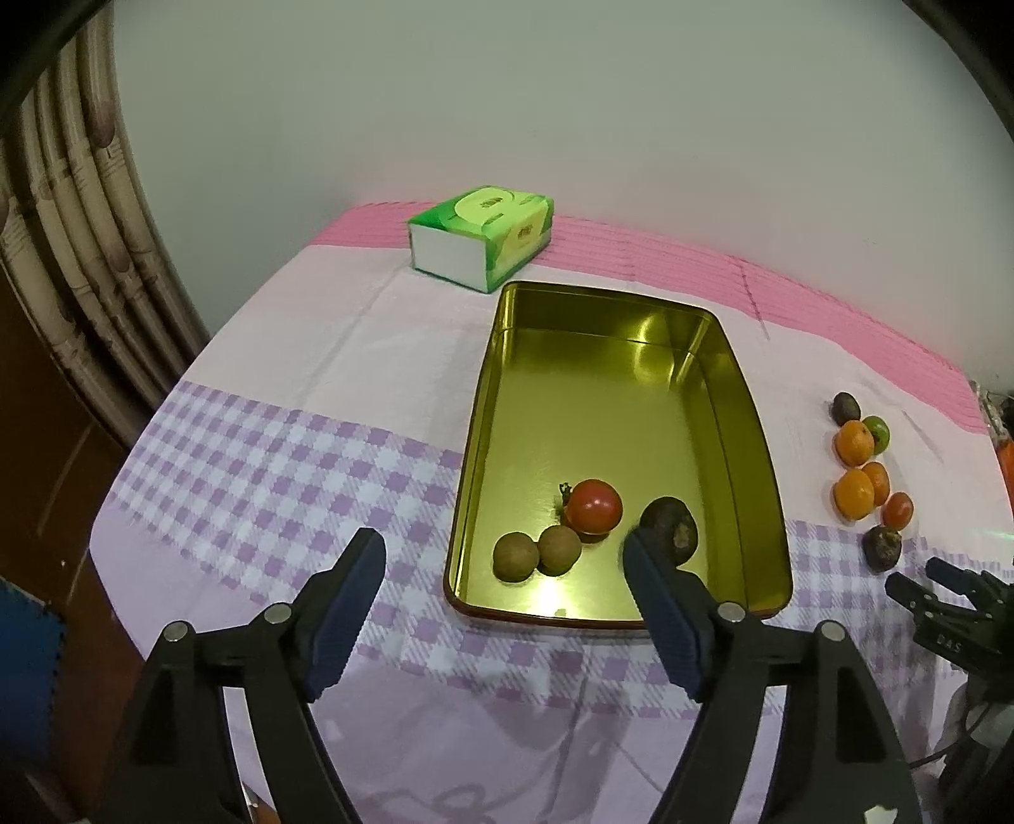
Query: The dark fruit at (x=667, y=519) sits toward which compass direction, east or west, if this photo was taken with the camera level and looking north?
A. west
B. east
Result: B
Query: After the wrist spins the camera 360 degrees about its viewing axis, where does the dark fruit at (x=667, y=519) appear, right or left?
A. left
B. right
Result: B
